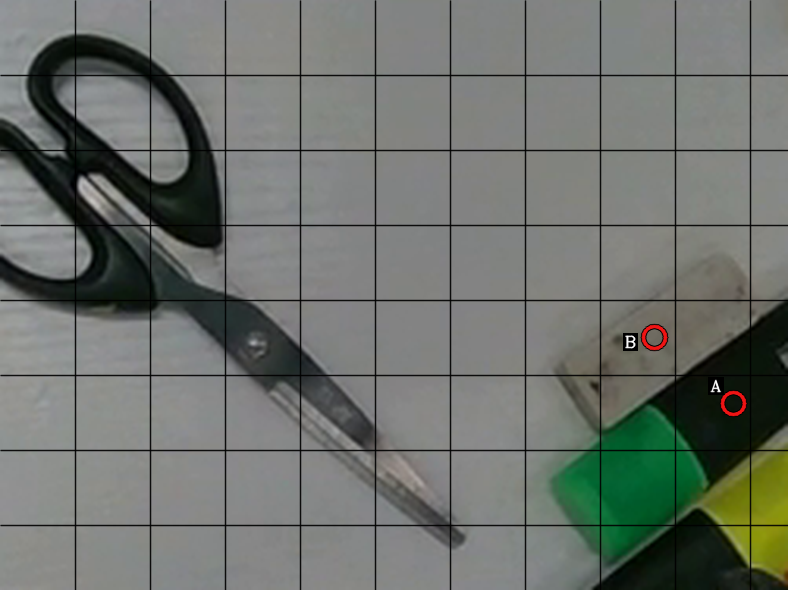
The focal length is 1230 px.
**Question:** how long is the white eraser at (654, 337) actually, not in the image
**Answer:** 5.6 centimetres

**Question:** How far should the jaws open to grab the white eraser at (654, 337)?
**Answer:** 2.1 centimetres

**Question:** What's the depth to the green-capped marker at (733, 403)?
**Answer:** 31.0 centimetres

